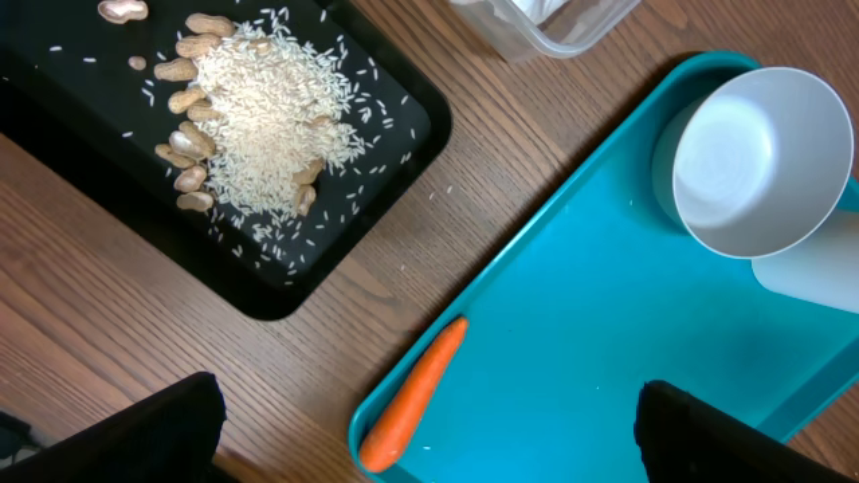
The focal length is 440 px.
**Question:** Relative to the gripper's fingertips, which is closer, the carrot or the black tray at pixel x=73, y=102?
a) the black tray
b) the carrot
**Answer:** b

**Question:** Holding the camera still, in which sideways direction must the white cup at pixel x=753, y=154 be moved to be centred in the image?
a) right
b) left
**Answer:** b

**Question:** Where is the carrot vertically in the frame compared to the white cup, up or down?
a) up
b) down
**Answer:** b

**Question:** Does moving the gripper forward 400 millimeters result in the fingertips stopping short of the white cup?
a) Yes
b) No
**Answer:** b

